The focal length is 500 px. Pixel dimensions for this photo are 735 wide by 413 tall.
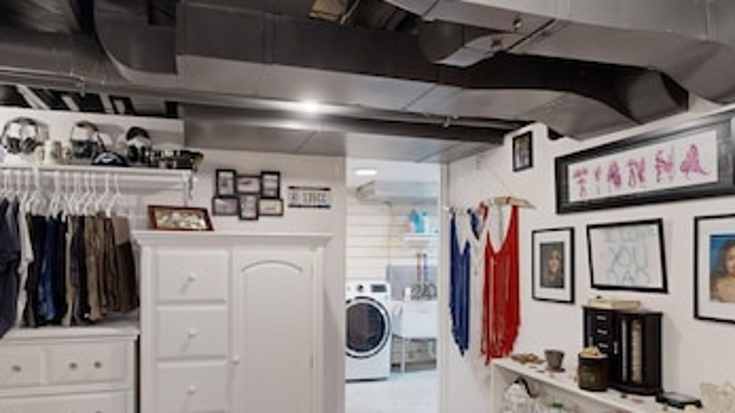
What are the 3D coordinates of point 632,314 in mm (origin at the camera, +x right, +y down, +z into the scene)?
(1187, 504, 2354)

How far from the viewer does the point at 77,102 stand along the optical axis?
3.54 meters

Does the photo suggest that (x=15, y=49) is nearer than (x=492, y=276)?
Yes

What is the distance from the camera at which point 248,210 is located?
3.64m

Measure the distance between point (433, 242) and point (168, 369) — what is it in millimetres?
4709

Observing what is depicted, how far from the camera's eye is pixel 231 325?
288 cm

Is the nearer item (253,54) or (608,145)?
(253,54)

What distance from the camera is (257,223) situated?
3.66 m

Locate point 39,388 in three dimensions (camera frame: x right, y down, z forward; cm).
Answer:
(-179, 99, 250)

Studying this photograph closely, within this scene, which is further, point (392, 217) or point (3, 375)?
point (392, 217)

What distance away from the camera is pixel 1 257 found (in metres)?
2.49

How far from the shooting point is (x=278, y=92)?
93.6 inches

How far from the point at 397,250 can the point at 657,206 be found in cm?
445

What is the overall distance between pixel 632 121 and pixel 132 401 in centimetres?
297

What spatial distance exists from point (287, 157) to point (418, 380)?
10.4 feet

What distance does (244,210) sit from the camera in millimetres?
3637

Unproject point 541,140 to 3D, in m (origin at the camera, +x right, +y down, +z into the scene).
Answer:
(1.03, -0.38, 3.21)

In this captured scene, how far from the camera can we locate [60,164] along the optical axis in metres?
2.98

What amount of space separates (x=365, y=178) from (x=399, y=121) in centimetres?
216

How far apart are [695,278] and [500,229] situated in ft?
4.61

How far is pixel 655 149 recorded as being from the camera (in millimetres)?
2435

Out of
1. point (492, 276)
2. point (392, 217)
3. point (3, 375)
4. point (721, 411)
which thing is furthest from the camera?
point (392, 217)

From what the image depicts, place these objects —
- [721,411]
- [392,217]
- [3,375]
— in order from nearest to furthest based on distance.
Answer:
[721,411] < [3,375] < [392,217]
